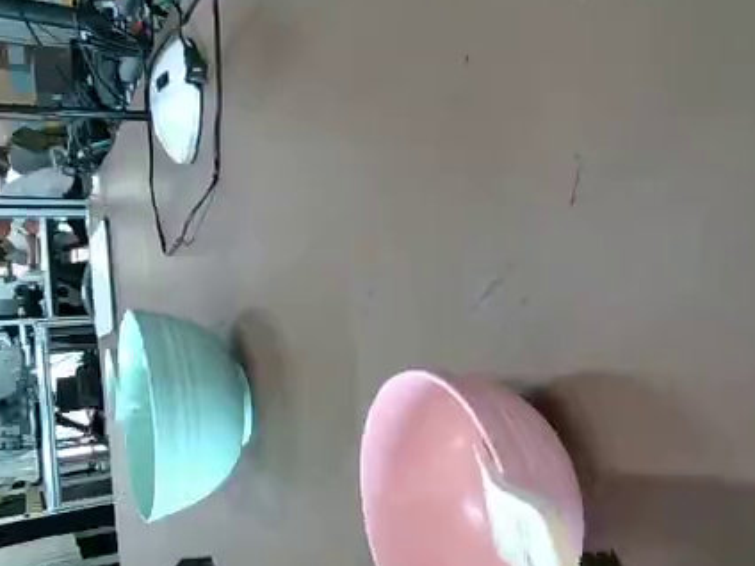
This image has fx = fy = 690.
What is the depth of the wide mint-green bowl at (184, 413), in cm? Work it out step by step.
Actual size ≈ 16.5 cm
Opposite edges: (183, 321), (183, 508)
Size in the image = 508 - 321 = 187 px
Depth = focal length · actual size / size in the image = 690 · 16.5 / 187 = 60.9 cm
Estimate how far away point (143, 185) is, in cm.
105.4
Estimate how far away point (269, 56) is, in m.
0.559
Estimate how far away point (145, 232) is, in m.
1.064
